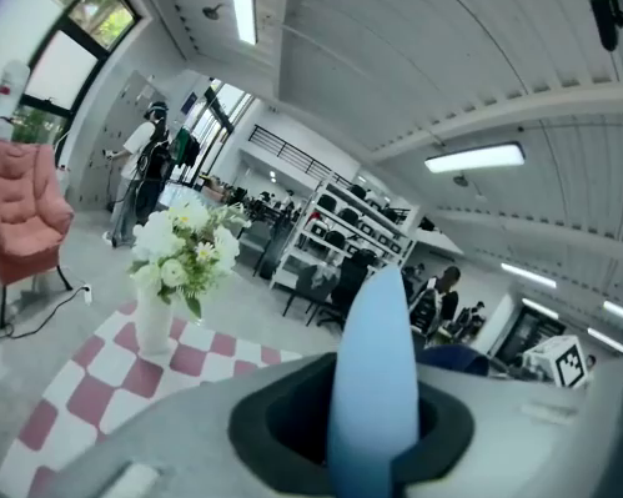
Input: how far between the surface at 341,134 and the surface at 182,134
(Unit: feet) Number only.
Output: 10.4
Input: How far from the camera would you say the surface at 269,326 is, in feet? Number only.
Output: 6.3
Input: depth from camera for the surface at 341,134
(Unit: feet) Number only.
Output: 10.0
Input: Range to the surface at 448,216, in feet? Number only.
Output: 10.8
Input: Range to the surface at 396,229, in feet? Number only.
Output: 10.3
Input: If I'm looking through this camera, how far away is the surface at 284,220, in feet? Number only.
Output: 15.1
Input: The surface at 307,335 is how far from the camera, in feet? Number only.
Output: 6.7
